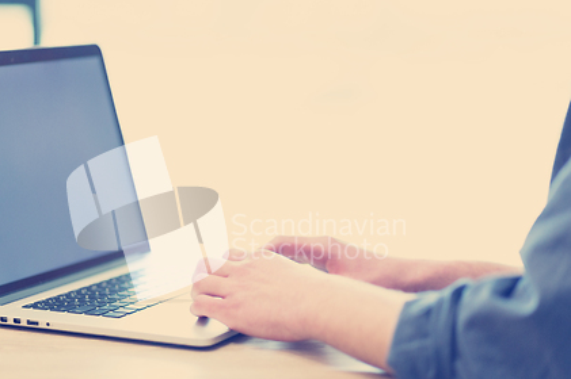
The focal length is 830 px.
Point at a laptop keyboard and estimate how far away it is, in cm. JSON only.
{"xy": [101, 298], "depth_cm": 89.2}
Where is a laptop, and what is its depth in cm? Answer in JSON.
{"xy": [25, 194], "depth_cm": 97.4}
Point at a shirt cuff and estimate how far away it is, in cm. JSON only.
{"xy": [427, 344], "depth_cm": 66.0}
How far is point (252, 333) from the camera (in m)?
0.780
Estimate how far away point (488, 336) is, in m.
0.636
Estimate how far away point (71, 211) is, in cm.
103.6
